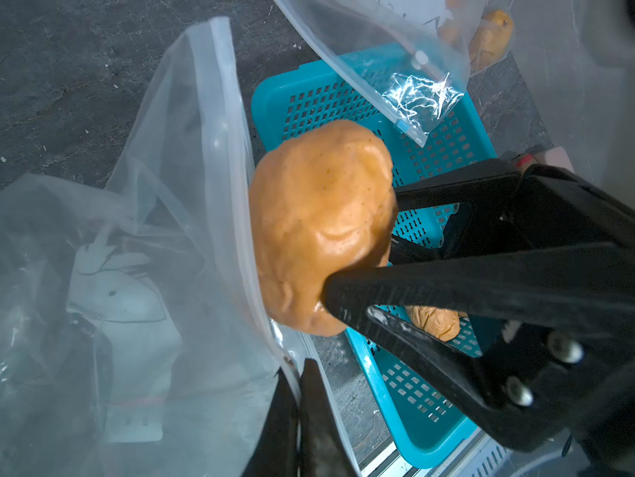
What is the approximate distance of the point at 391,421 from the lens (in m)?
0.236

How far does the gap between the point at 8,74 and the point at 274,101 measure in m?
0.276

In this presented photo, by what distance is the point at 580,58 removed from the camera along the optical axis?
0.530 m

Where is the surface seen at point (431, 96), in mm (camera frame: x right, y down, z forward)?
(123, -145, 292)

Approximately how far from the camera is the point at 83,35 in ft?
0.888

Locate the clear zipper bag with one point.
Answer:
[184,173]

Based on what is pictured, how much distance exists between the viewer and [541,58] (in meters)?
0.570

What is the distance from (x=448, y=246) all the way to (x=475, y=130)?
260 millimetres

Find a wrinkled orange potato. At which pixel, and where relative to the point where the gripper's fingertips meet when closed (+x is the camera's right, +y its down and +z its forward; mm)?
[322, 223], offset (8, -52, -2)

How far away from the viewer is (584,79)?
1.769 ft

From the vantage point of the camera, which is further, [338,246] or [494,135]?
[494,135]

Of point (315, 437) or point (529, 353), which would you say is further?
point (529, 353)

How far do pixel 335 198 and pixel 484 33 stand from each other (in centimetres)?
49.6

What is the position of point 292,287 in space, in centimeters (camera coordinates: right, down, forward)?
(-1.0, 1.7, 10.3)

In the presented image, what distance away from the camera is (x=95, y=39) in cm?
27.5

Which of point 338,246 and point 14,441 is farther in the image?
point 14,441

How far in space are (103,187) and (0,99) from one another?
0.123 m

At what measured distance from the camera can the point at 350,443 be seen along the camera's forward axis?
32.9 cm

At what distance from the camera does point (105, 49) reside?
0.277 metres
